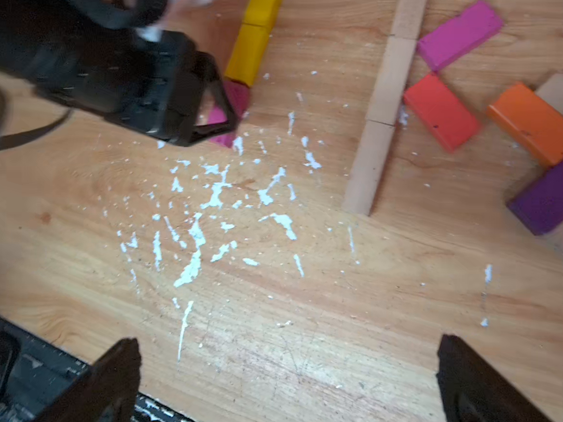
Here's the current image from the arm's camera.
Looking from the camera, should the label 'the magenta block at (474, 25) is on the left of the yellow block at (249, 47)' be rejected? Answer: yes
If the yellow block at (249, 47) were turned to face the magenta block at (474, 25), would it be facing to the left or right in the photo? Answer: right
